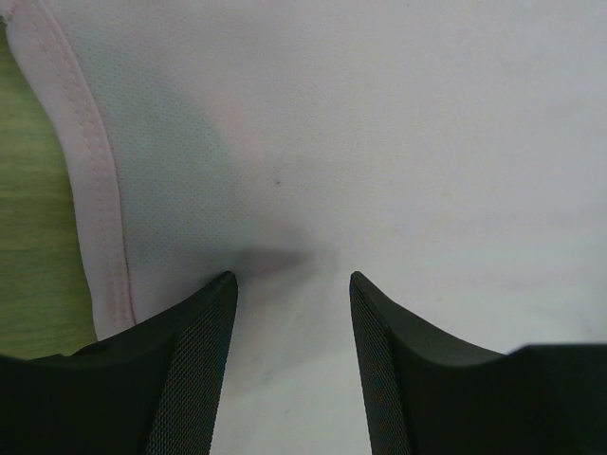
<question>gripper to the pink hem @ column 45, row 57: go left or go right?</question>
<answer>left</answer>
<question>remaining fingertip advance to the pink hem @ column 45, row 57, in cm? A rough figure will do.</question>
<answer>3 cm</answer>
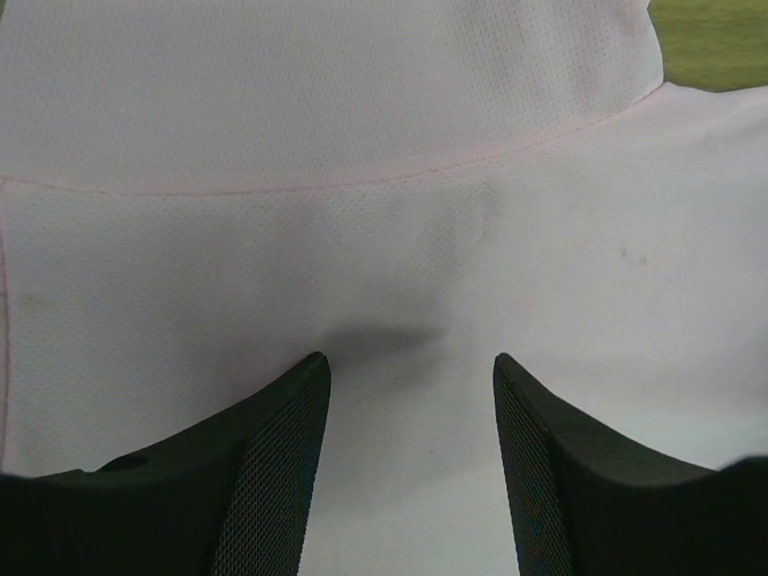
<question>remaining fingertip advance to the white t-shirt @ column 414, row 176, in cm? A rough figure will do.</question>
<answer>4 cm</answer>
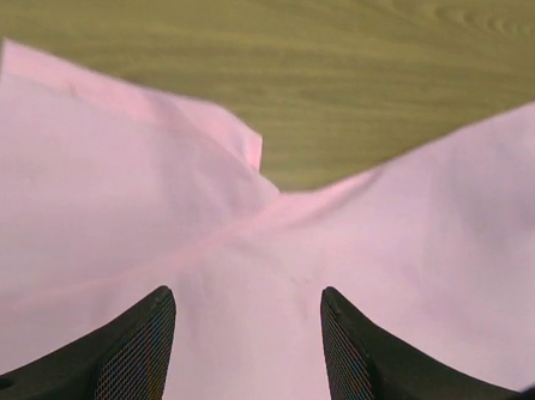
<question>remaining fingertip advance to the pink cloth @ column 119, row 189, in cm? A rough figure will do.</question>
<answer>10 cm</answer>
